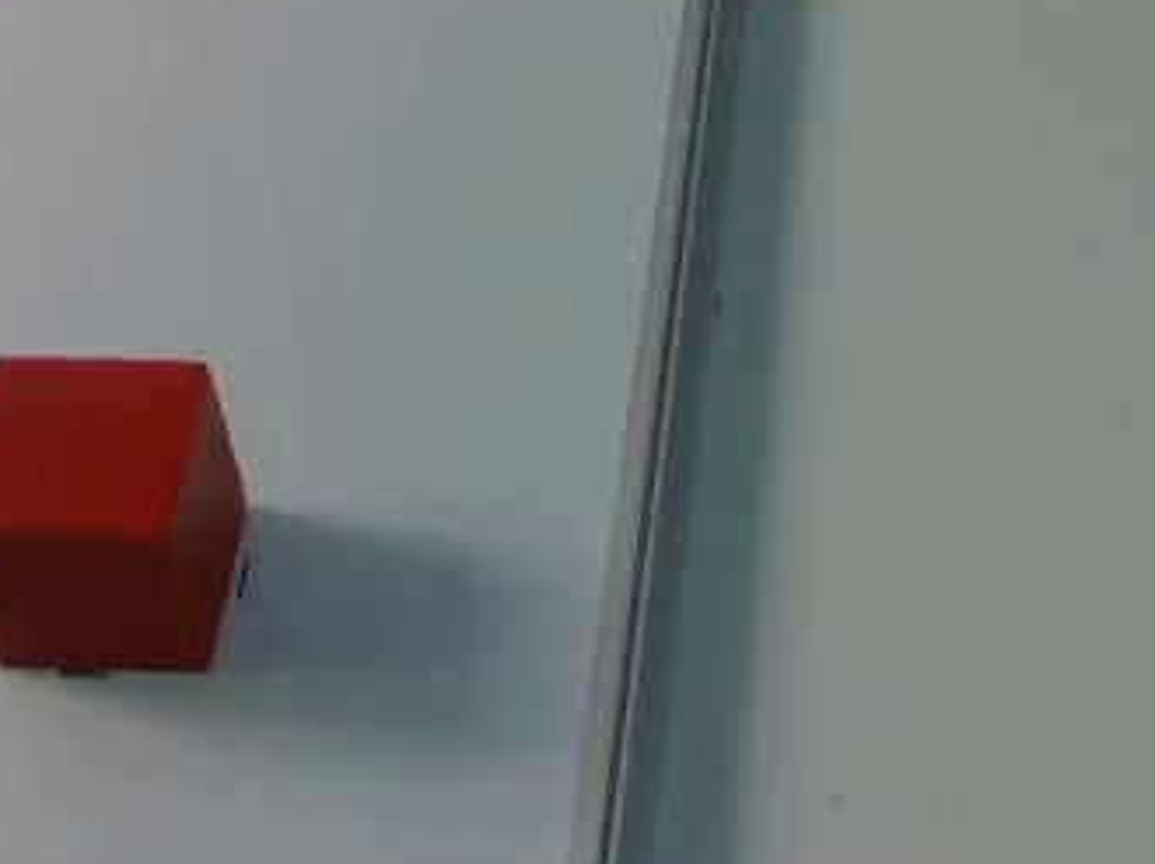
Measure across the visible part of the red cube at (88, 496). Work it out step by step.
Actual span ≈ 6.8 cm
Edge pixels: (85, 670), (92, 362)
Span in pixels = sqrt((92 - 85)^2 + (670 - 362)^2) = 308 px
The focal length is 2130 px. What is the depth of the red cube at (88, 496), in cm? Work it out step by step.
Distance from the camera = focal length * actual span / span in pixels = 2130 * 6.8 / 308 = 47.0 cm
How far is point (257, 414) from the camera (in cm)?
52.6
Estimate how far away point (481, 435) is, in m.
0.517
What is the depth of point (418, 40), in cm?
62.1
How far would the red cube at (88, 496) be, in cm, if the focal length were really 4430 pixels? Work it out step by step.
Distance from the camera = focal length * actual span / span in pixels = 4430 * 6.8 / 308 = 97.8 cm
